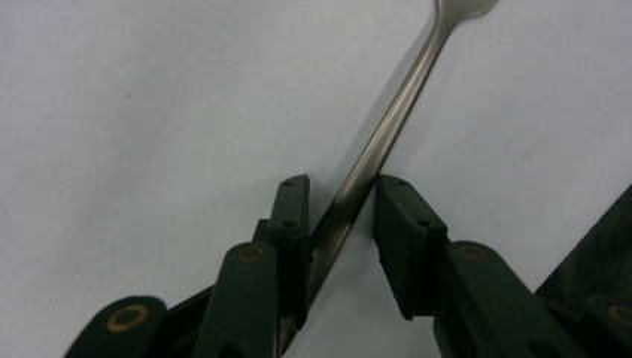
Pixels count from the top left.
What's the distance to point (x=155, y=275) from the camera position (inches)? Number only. 4.4
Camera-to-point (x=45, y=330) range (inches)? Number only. 4.5
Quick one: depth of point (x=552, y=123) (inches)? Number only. 4.2
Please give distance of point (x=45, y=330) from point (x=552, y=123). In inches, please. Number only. 7.4
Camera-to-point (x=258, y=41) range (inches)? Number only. 4.0
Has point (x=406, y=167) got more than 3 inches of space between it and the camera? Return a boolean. true
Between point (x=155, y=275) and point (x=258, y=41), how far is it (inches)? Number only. 3.4
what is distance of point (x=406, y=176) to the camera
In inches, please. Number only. 4.3
